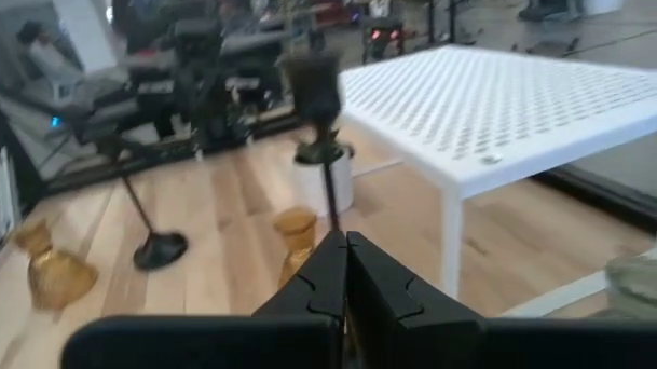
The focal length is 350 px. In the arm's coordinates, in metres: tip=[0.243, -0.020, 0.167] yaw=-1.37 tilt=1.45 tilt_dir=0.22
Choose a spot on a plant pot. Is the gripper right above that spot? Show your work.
Plant pot: pixel (308, 173)
Going straight down, the gripper lands: below the picture
Error right in the picture: about -0.034 m
Error up in the picture: about 0.297 m
Picture right, in the arm's axes = (cos(yaw), sin(yaw)) = (cos(-1.37), sin(-1.37)) = (0.199, -0.980)
Picture up, in the arm's axes = (-sin(yaw), cos(yaw)) = (0.980, 0.199)
Move = error right * picture right + error up * picture up = -0.034 * (0.199, -0.980) + 0.297 * (0.980, 0.199) = (0.284, 0.092) m
Target = tip + move = (0.243, -0.020) + (0.284, 0.092) = (0.527, 0.072) m
Length of the move = sqrt(0.284^2 + 0.092^2) = 0.299 m
Lined up (within 0.02 m)? 0.299 >= 0.02, so no
